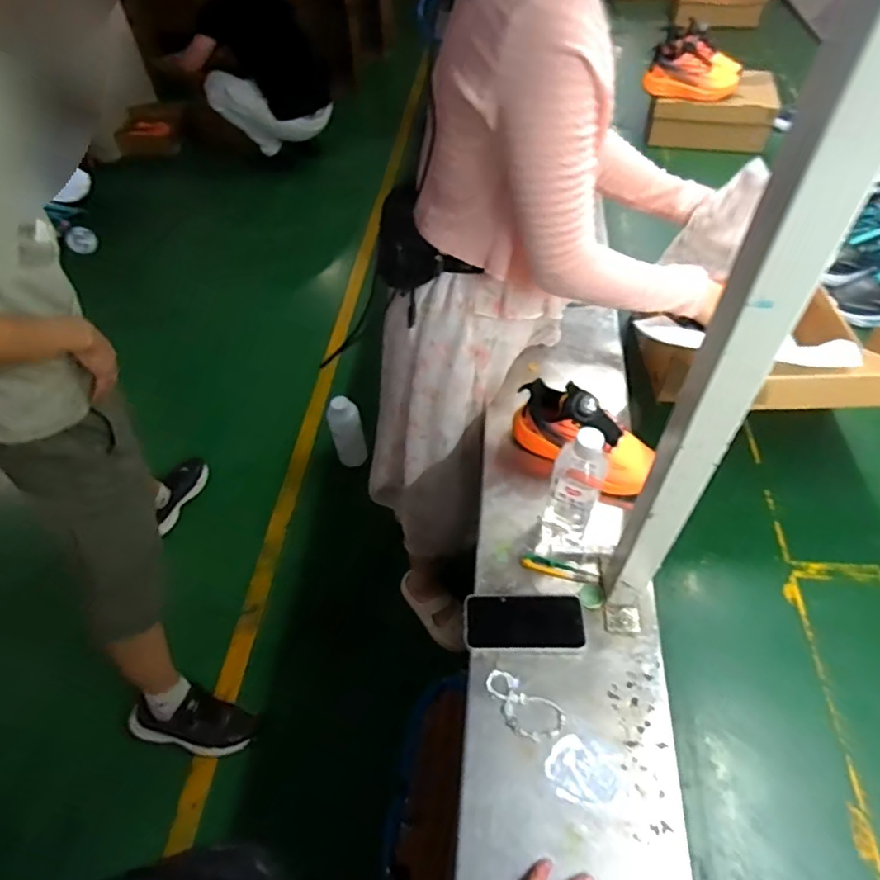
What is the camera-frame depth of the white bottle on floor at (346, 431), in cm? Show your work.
Edge pixels: (337, 396), (357, 467)
Real span across the line of sight ≈ 22.5 cm
Apparent span = √((357 − 337)² + (467 − 396)²) = 74 px
Focal length ≈ 580 px
Depth = focal length × real span / apparent span = 580 × 22.5 / 74 = 176.4 cm
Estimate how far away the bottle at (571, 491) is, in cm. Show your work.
Edge pixels: (592, 427), (552, 555)
Real span across the line of sight ≈ 17.3 cm
Apparent span = √((592 − 552)² + (555 − 427)²) = 134 px
Depth = focal length × real span / apparent span = 580 × 17.3 / 134 = 74.9 cm
